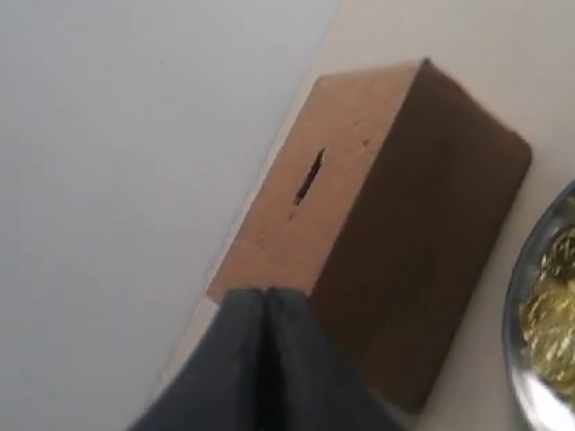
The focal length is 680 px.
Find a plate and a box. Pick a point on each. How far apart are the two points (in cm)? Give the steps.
Plate: pixel (535, 398), depth ~ 34.4 cm
Box: pixel (378, 215), depth ~ 40.0 cm
Offset across the image ~ 10.9 cm
Depth offset = 40.0 - 34.4 = 5.6 cm
Total distance = sqrt(offset across the image**2 + depth offset**2) = sqrt(10.9**2 + 5.6**2) = 12.3 cm
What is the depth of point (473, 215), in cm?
43.0
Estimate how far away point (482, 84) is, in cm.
53.7
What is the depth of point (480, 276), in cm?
43.1
